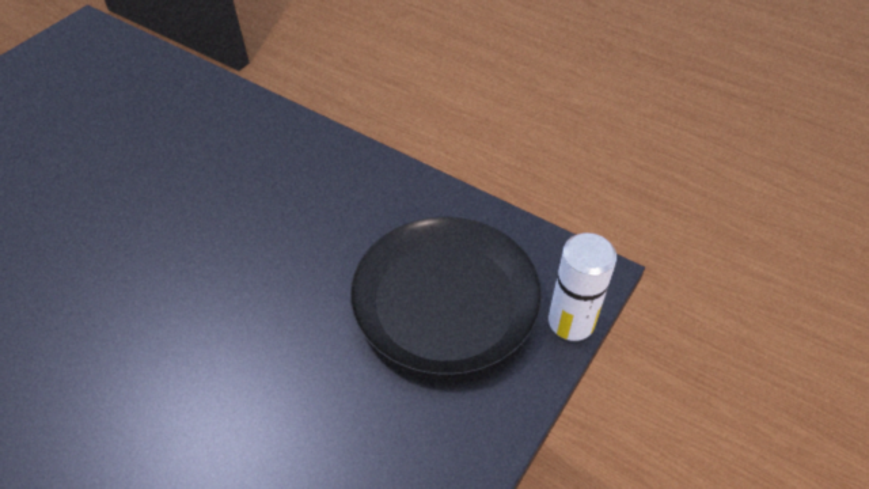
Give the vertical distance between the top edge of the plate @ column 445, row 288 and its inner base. ~2.2 centimeters
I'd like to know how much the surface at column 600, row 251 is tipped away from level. ~0°
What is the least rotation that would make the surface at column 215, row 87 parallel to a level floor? ~0°
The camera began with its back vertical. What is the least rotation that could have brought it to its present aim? ~51°
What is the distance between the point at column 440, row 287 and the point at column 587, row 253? ~20.4 centimeters
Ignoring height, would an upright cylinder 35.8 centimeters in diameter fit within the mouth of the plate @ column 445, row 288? no
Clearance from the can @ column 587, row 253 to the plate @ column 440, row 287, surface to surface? ~1.1 centimeters
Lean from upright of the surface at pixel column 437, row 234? ~55°
